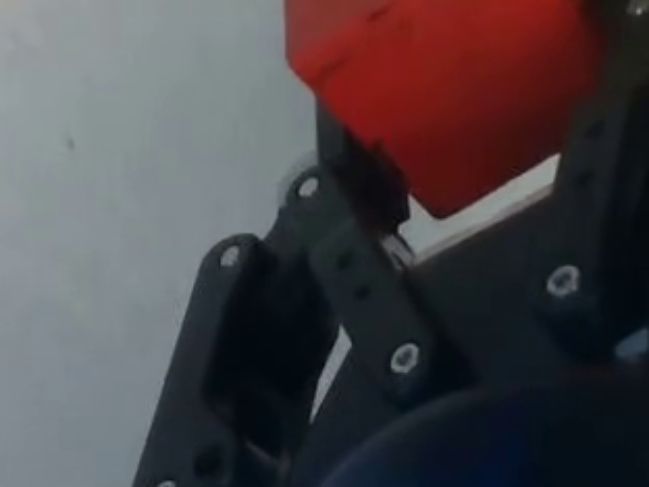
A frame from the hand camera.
How far is the point at column 190, row 261 from me, looking through this camera?
[A] 1042 mm
[B] 704 mm
[C] 321 mm
[D] 475 mm
Answer:
D
Straight-line distance, the point at column 7, row 336 to the point at column 9, row 306? Report lengths in millimetres. No need to be exact.
Answer:
15 mm
Looking at this photo, what's the depth of the point at column 50, row 3?
[A] 219 mm
[B] 417 mm
Answer:
B
Taking depth into account, what's the distance between the point at column 1, row 454 and the point at column 50, row 3?
[A] 205 mm
[B] 57 mm
[C] 108 mm
Answer:
A
Compute the depth of the point at column 227, row 177 in camera coordinates.
[A] 931 mm
[B] 455 mm
Answer:
B
